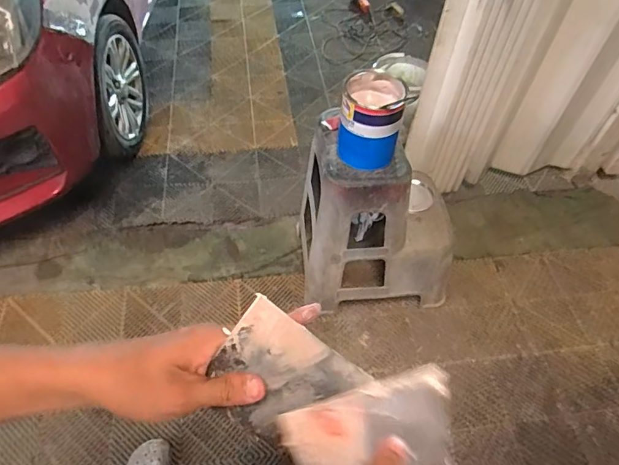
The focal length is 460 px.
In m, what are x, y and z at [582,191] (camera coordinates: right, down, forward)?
(1.206, -0.180, 2.036)

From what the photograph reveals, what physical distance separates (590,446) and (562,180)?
1129 mm

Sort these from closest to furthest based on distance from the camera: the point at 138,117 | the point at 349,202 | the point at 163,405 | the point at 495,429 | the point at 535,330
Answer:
1. the point at 163,405
2. the point at 349,202
3. the point at 495,429
4. the point at 535,330
5. the point at 138,117

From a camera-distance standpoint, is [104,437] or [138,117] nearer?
[104,437]

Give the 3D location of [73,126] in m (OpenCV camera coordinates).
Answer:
(-0.799, -0.361, 1.564)

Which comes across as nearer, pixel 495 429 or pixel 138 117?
pixel 495 429

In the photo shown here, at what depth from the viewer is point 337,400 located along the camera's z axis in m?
0.390

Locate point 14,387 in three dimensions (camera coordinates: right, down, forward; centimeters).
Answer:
(-21.2, 11.1, 33.1)

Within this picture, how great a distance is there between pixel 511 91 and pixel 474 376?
3.169 ft

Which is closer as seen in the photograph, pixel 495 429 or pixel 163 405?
pixel 163 405

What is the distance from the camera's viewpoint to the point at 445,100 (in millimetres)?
1578

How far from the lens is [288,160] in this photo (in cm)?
206.9

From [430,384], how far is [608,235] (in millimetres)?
1852

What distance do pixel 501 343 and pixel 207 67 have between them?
2031 mm

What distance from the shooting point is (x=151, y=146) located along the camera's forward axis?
6.652 ft

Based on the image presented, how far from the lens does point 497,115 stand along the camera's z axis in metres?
1.642

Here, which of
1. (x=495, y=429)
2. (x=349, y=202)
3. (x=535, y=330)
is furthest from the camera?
(x=535, y=330)

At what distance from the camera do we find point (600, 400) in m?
1.485

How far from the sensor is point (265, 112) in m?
2.336

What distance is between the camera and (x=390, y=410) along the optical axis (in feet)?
1.314

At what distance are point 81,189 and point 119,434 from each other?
0.963 m

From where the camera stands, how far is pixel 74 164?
1.654m

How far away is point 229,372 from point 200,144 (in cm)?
186.7
